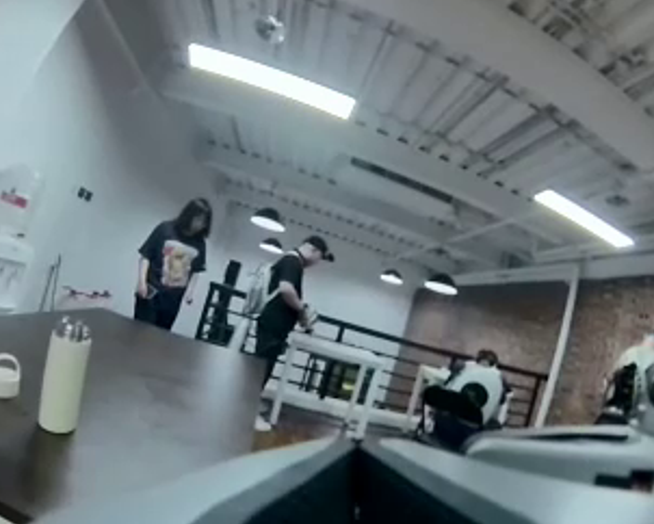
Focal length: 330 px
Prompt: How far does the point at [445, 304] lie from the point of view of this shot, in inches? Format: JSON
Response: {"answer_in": 238.2}

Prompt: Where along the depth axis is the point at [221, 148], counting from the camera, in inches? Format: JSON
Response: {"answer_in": 182.8}

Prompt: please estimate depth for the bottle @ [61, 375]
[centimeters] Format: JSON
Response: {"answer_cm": 38.3}

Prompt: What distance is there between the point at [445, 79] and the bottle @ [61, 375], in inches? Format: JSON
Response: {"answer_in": 104.9}

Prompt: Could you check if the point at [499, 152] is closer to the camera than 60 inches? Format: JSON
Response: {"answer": false}

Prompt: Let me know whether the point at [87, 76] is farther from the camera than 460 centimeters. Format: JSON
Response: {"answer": false}

